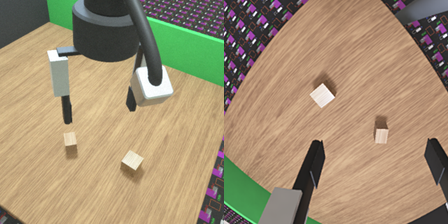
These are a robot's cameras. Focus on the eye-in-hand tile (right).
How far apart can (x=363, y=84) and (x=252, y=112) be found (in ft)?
1.121

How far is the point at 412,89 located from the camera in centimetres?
38.9

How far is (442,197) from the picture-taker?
54.7 cm

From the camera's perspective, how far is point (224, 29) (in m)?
1.186

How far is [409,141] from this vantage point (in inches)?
17.70

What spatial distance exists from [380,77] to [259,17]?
4.185 ft

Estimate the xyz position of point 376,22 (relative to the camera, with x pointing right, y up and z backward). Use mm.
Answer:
(87, 209, -337)

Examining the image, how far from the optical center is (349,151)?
48.4 centimetres

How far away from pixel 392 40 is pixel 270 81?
0.331 metres

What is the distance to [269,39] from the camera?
3.926ft

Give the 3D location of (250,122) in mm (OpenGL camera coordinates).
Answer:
(-279, -32, -485)

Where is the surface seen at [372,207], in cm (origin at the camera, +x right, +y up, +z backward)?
(14.0, -39.7, -59.1)

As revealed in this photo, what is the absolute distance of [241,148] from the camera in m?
0.538

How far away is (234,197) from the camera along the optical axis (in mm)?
490

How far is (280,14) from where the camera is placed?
1108 millimetres
